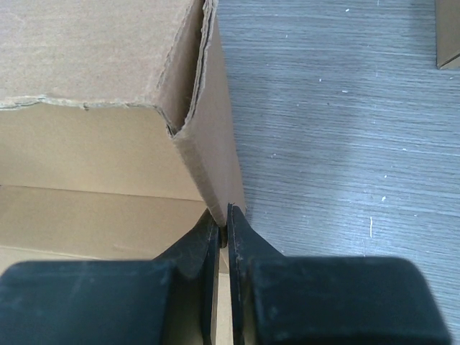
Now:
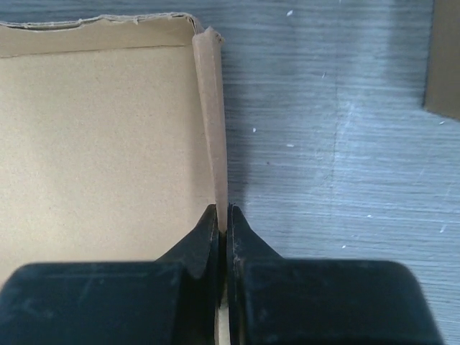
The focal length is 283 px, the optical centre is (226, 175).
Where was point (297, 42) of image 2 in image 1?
[350, 25]
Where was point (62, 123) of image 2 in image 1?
hidden
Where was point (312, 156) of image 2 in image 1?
[359, 99]
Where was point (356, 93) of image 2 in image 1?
[389, 57]
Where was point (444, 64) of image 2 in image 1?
[446, 31]
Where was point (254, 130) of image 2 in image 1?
[319, 79]
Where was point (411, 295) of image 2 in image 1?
on the gripper
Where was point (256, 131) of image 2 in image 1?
[321, 80]
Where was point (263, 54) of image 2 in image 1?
[328, 32]
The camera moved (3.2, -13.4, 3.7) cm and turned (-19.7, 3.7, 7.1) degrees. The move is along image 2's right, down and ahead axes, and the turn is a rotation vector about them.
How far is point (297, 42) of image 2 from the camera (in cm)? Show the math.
Same point in image 1: (350, 25)
Lens distortion: small
With the camera's turn undone = (350, 25) rotated by (19.7, -3.7, -7.1) degrees = (332, -147)
Disparity in y = -147 − 42 = -189 px
Pixels from centre = -147 − 175 = -322 px
Depth = (focal length × move down − pixels from centre × move ahead) ÷ disparity = (283 × (-13.4) − (-322) × 3.7) ÷ (-189) = (-3792.2 − (-1191.4)) ÷ (-189) = -2600.8 ÷ (-189) = 13.8 cm
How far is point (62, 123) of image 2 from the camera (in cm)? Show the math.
Same point in image 1: hidden, so can't triangulate
Estimated depth ≈ 16.2 cm
